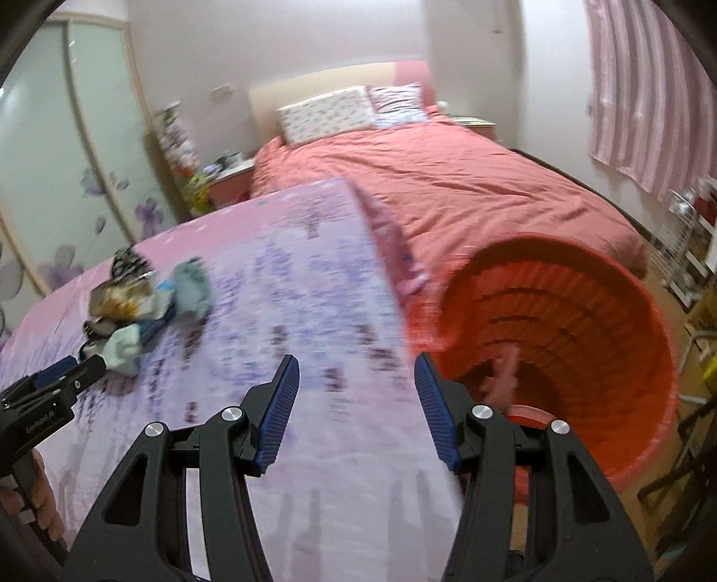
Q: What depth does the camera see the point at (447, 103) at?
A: 1.99 metres.
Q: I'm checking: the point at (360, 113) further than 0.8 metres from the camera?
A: Yes.
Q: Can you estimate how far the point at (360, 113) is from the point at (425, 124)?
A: 0.47 metres.
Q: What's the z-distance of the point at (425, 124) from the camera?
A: 1.70 metres.
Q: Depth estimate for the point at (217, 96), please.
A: 1.54 metres.
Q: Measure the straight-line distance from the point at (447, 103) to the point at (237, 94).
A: 1.79 metres.
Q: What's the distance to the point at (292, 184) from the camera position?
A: 1.18 metres.
